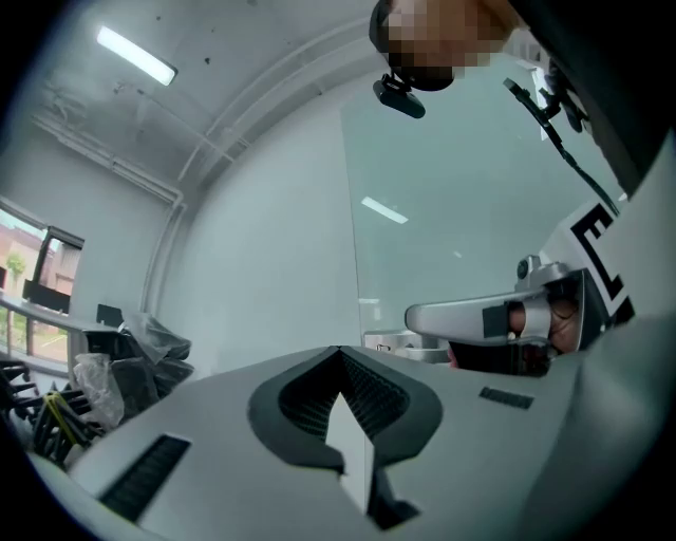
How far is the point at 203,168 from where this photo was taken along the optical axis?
2039 mm

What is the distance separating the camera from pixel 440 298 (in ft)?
1.07

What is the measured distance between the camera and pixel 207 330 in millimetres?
952

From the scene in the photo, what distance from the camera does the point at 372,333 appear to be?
0.38 m

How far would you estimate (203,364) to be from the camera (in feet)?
2.97

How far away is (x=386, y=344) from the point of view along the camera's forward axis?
1.110 ft

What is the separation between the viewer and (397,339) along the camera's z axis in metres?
0.33
